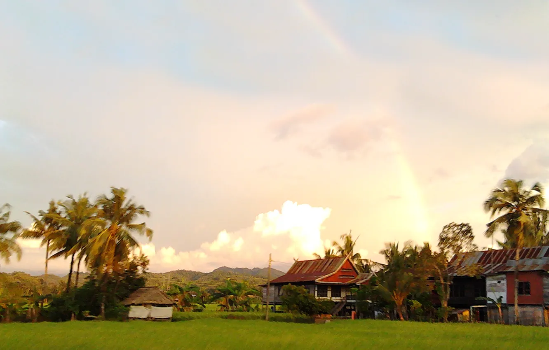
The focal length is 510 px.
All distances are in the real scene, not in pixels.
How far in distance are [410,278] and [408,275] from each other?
259 millimetres

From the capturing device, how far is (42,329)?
2606cm

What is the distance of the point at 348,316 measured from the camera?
45.4 metres

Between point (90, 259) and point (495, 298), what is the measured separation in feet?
98.9

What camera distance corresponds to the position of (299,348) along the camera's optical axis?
18.2m

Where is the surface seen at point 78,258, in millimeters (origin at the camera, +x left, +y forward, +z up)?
(15477, 40219, -6577)

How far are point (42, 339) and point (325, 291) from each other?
29113mm

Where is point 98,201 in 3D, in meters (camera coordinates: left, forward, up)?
(13.54, 39.22, -2.04)

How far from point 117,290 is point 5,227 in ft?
30.7

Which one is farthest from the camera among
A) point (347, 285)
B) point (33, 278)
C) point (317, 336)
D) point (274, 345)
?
point (33, 278)

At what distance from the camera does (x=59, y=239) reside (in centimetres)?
3894

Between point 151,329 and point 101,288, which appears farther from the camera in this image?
point 101,288

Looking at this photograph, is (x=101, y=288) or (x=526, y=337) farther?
(x=101, y=288)

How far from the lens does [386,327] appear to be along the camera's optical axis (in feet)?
94.7

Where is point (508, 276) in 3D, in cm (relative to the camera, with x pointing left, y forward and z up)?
(-1710, 3725, -742)

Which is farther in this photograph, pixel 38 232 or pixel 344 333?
pixel 38 232

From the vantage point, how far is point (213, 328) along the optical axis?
28188 mm

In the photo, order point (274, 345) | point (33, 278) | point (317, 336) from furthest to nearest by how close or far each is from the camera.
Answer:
point (33, 278) > point (317, 336) > point (274, 345)

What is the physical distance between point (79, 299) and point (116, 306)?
3111 mm

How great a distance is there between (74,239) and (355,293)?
2373cm

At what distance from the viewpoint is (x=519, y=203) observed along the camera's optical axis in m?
35.9

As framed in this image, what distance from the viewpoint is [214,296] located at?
5359 centimetres

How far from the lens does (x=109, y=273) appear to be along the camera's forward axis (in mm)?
38938
